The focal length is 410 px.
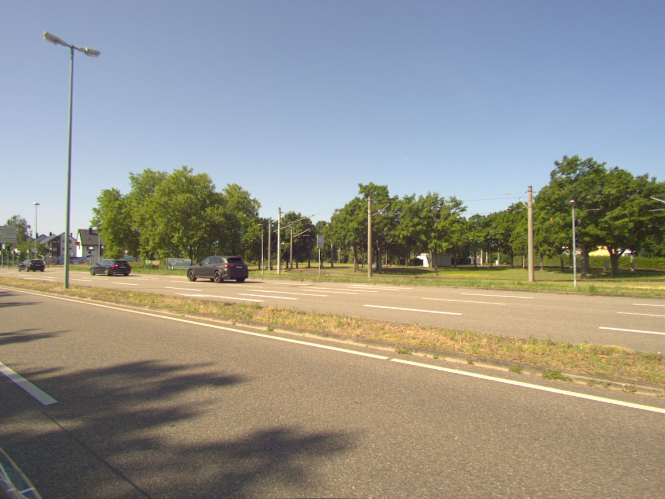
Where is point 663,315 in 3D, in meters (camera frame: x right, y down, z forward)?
(8.93, 1.73, 11.45)

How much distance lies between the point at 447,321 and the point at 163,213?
53.3 metres

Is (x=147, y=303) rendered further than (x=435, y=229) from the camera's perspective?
No

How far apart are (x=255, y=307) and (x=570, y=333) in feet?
25.6

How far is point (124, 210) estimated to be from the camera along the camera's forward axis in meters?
64.4

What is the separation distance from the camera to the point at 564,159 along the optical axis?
41.7 metres

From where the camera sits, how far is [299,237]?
73157 millimetres

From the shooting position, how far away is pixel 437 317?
10206 mm

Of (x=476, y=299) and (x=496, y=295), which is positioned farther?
(x=496, y=295)

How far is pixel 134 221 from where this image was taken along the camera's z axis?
187ft

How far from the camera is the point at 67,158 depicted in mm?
17284

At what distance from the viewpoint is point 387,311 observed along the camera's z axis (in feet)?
37.4

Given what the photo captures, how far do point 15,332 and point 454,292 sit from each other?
16.7 meters

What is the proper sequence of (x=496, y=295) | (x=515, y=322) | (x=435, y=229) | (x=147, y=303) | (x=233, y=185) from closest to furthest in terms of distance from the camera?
(x=515, y=322), (x=147, y=303), (x=496, y=295), (x=435, y=229), (x=233, y=185)

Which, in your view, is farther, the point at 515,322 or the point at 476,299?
the point at 476,299

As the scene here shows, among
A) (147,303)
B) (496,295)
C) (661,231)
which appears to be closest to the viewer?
(147,303)

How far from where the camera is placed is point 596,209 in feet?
153

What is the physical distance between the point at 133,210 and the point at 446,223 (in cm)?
4920

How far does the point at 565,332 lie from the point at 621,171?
45322mm

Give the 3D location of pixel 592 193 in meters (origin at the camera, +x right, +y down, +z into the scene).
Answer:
(25.28, -5.26, 41.00)

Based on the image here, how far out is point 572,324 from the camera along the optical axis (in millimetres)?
9269

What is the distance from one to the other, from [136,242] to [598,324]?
6944 cm

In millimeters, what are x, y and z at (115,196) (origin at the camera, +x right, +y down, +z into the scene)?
(-35557, -8405, 66927)
